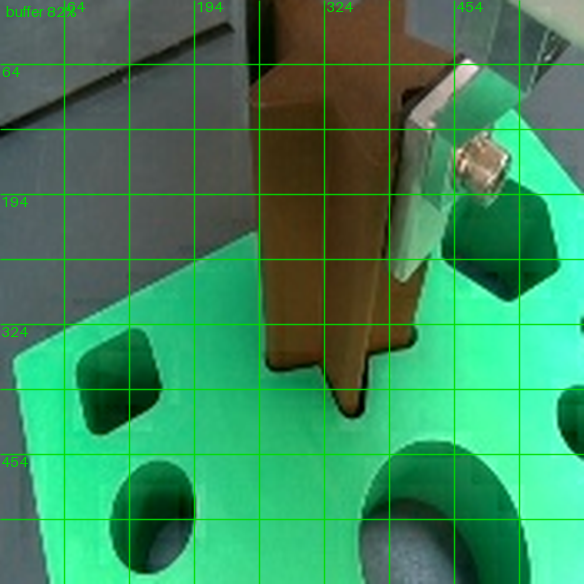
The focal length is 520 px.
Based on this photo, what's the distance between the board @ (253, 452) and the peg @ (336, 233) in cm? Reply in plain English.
In the real scene, the board @ (253, 452) and the peg @ (336, 233) are separated by 6.5 cm, point to point.
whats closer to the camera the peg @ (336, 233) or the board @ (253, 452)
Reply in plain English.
Of the peg @ (336, 233) and the board @ (253, 452), nearest the camera position is the peg.
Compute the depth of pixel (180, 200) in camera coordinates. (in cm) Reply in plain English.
Pixel (180, 200) is at a depth of 28.3 cm.
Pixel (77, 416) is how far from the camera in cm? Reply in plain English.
The estimated depth of pixel (77, 416) from the camera is 17.6 cm.
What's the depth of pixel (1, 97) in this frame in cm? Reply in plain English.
The distance from the camera to pixel (1, 97) is 29.7 cm.
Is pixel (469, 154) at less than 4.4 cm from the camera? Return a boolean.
False
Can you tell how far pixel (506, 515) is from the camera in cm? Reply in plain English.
From the lens, pixel (506, 515) is about 16.9 cm away.
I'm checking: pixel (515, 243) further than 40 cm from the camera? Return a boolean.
False
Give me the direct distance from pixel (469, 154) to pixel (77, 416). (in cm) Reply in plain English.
Pixel (77, 416) lies at a distance from pixel (469, 154) of about 14.0 cm.
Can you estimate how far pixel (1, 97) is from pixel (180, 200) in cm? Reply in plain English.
Between pixel (180, 200) and pixel (1, 97), the distance is 11.7 cm.
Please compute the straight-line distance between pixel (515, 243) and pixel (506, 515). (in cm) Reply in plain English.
From pixel (515, 243) to pixel (506, 515) it is 10.3 cm.
